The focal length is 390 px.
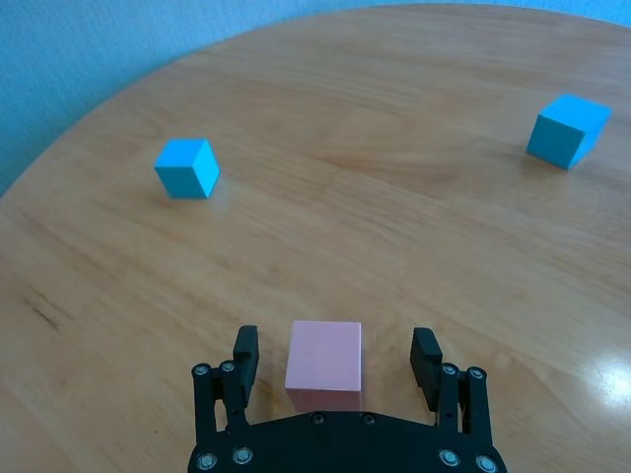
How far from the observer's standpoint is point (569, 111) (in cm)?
24.0

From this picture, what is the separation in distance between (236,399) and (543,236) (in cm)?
19.0

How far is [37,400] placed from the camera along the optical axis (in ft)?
0.64

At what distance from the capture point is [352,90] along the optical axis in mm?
346

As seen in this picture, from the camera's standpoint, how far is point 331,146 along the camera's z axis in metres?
0.30

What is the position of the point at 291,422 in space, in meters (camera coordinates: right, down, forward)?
(-0.005, 0.050, 0.107)

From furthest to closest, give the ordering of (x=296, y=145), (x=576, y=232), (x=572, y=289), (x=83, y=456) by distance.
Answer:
(x=296, y=145), (x=576, y=232), (x=572, y=289), (x=83, y=456)

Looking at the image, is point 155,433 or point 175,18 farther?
point 175,18

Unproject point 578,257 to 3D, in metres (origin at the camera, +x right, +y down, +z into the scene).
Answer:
(0.144, 0.009, 0.207)

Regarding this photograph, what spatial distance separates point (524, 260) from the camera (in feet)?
0.69

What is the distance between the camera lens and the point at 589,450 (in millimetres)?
151

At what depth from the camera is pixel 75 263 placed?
25.3 cm

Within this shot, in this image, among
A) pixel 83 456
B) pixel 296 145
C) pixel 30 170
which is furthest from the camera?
pixel 30 170

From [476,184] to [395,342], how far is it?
12.5 centimetres

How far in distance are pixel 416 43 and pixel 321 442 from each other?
0.40 metres

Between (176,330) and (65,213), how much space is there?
0.499 feet

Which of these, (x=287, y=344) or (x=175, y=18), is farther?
(x=175, y=18)

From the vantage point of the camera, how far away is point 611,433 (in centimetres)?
15.4

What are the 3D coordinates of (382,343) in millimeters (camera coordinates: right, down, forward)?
(35, 51, 191)

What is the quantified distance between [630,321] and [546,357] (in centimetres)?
4.6

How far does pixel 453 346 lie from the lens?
18.5 cm

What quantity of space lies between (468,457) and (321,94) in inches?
12.45
